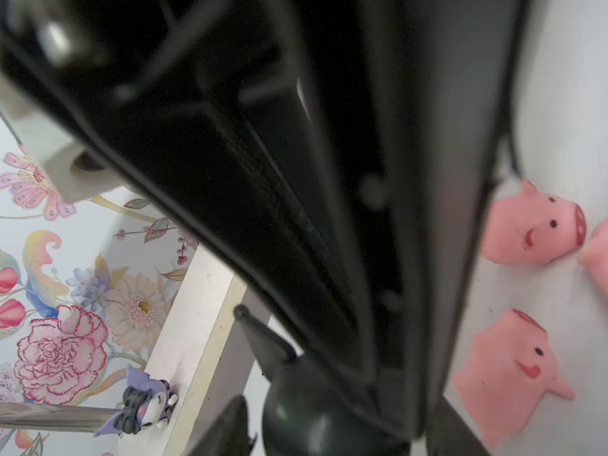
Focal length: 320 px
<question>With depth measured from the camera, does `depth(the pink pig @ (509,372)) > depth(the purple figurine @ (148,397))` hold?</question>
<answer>no</answer>
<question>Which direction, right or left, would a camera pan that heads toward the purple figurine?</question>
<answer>left</answer>
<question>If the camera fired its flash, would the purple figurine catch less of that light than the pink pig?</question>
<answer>yes</answer>
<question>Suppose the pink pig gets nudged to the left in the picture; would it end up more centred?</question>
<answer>yes</answer>
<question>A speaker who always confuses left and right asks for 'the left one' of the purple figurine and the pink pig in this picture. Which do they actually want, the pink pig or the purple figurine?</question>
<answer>the pink pig</answer>
